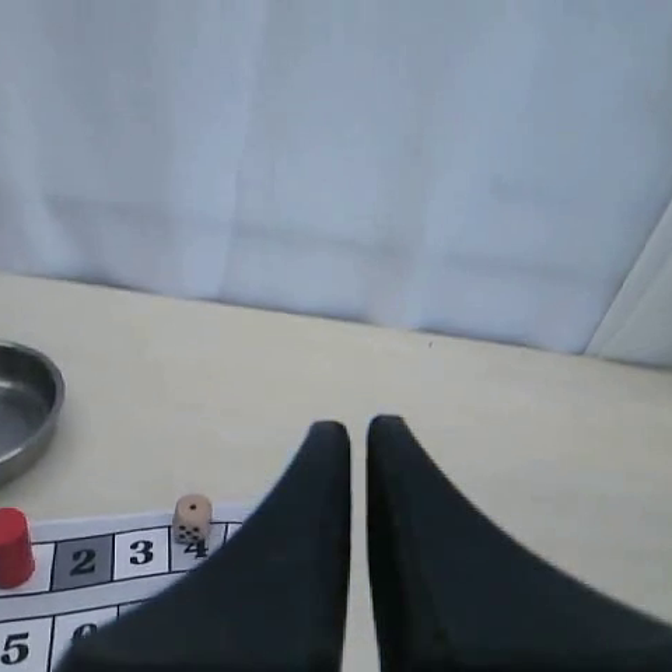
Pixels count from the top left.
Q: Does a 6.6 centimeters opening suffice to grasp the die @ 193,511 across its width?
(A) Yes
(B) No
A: (A) Yes
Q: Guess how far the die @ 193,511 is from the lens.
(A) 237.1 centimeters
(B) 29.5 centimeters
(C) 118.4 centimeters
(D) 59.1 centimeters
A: (D) 59.1 centimeters
